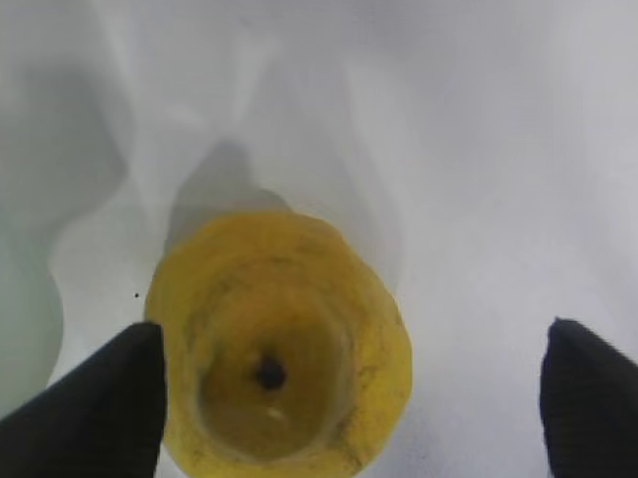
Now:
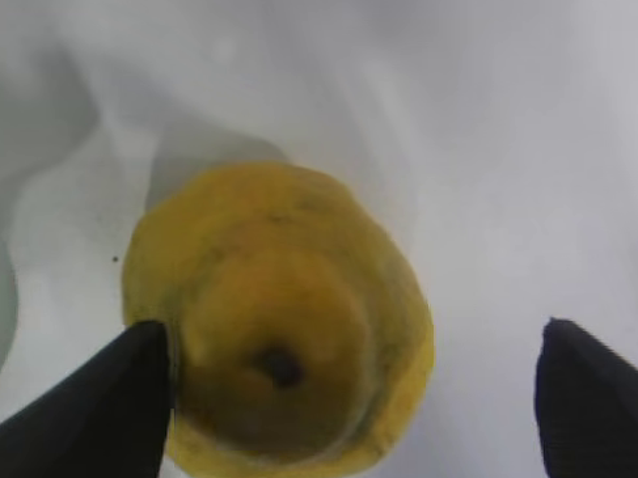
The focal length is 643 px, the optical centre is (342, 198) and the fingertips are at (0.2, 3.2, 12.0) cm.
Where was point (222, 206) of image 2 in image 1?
[231, 245]
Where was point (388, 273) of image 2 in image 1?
[371, 305]
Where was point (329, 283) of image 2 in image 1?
[316, 308]
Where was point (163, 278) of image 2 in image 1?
[178, 308]
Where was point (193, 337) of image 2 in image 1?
[202, 354]
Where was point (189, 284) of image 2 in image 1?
[200, 312]
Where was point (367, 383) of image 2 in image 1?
[345, 390]
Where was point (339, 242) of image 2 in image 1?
[329, 278]
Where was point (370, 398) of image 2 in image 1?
[346, 410]
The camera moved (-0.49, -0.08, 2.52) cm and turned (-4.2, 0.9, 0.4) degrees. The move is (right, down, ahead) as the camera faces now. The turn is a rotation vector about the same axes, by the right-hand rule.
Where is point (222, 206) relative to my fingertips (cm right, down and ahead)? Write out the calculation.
Same point in image 1: (231, 245)
Lens distortion: small
Without the rotation = (231, 245) rotated by (4.2, -0.9, -0.4) degrees = (221, 199)
Parallax in y = 199 − 206 = -7 px, too small to triangulate
Depth by eye ≈ 12.7 cm
Right of the camera = (x − centre x) × depth / focal length = (222 − 342) × 12.7 / 643 = -2.4 cm
Down from the camera = (y − centre y) × depth / focal length = (206 − 198) × 12.7 / 643 = 0.2 cm
From the fingertips = (right, down, depth) − fingertips = (-2.4, 0.2, 12.7) − (0.2, 3.2, 12.0) = (-2.6, -3.0, 0.7) cm
Would closing now pinch that exact spot? no
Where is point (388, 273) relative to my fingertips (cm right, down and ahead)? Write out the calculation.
Same point in image 1: (371, 305)
Lens distortion: small
Without the rotation = (371, 305) rotated by (4.2, -0.9, -0.4) degrees = (361, 257)
Parallax in x = 361 − 388 = -27 px
Pixels from centre = 361 − 342 = 19 px
Depth = (focal length × move right − pixels from centre × move ahead) / parallax = (643 × (-0.49) − 19 × 2.52) / (-27) = (-315.07 − 47.88) / (-27) = -362.95 / (-27) = 13.4 cm
Right of the camera = (x − centre x) × depth / focal length = (388 − 342) × 13.4 / 643 = 1.0 cm
Down from the camera = (y − centre y) × depth / focal length = (273 − 198) × 13.4 / 643 = 1.6 cm
From the fingertips = (right, down, depth) − fingertips = (1.0, 1.6, 13.4) − (0.2, 3.2, 12.0) = (0.8, -1.6, 1.4) cm
Would closing now pinch that exact spot? no
